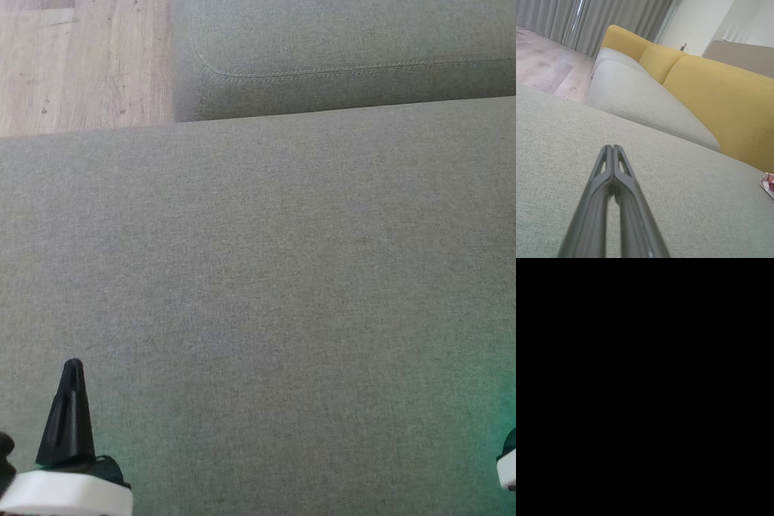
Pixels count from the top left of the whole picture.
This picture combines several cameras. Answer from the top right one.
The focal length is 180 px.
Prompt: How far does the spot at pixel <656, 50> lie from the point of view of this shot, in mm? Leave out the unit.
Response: 2219

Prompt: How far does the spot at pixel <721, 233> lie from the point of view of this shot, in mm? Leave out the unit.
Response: 245

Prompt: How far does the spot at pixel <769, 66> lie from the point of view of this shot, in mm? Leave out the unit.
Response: 1237

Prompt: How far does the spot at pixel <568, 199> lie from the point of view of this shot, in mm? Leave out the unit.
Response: 166

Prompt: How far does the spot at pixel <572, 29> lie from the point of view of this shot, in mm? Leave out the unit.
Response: 3068

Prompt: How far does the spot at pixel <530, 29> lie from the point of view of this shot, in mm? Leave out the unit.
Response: 2877

